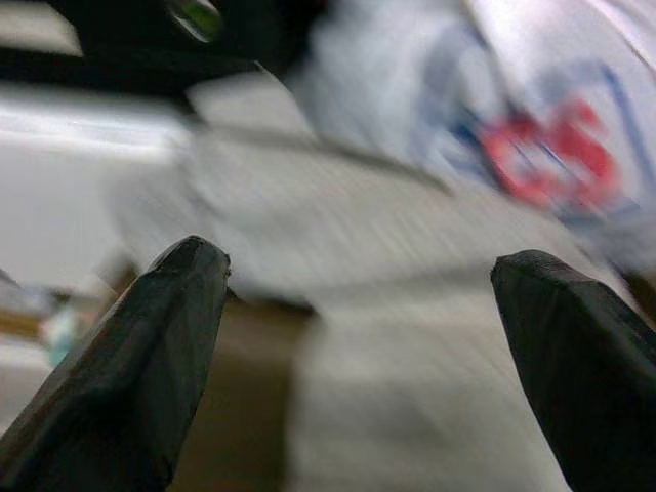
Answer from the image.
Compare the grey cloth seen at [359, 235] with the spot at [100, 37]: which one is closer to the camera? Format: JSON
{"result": "grey cloth seen at [359, 235]"}

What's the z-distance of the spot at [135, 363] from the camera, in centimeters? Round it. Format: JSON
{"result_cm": 6}

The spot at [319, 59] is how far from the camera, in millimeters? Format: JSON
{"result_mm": 297}

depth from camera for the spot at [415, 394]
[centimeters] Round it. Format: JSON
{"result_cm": 17}

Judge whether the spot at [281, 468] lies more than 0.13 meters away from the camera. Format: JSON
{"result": true}

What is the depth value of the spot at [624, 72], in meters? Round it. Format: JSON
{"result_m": 0.23}

